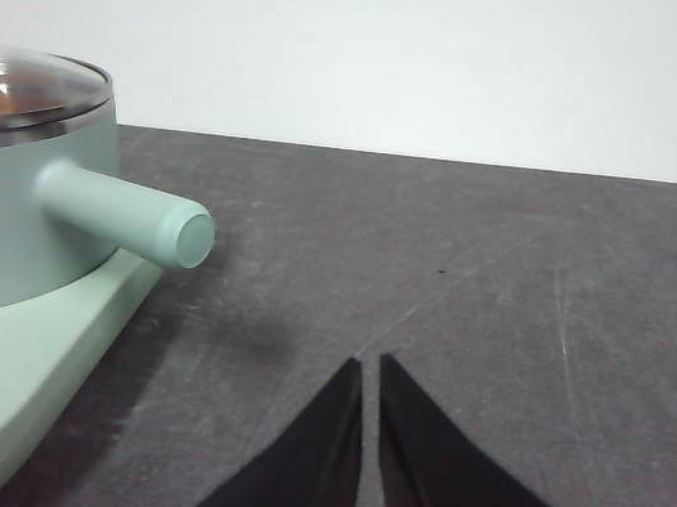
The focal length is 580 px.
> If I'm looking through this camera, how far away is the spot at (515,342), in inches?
15.2 inches
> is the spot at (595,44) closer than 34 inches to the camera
yes
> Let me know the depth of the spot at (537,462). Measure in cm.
29.8 centimeters
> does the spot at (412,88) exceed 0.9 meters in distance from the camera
no
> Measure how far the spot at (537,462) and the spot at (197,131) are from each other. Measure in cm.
57.4 centimeters
